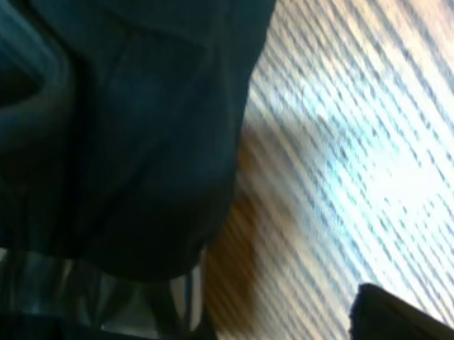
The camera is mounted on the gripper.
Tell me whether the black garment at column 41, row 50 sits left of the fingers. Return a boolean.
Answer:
True
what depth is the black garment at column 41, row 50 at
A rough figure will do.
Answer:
0.11 m
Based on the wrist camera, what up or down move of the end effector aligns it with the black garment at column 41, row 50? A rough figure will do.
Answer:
Up 0.05 m
